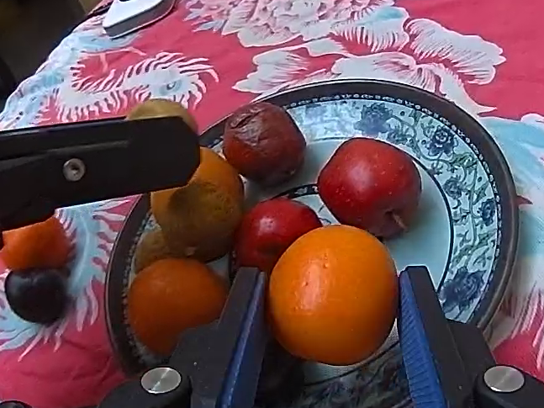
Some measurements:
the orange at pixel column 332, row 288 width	2.9 centimetres
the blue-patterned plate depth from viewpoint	16.1 centimetres
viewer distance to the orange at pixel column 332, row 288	10.8 centimetres
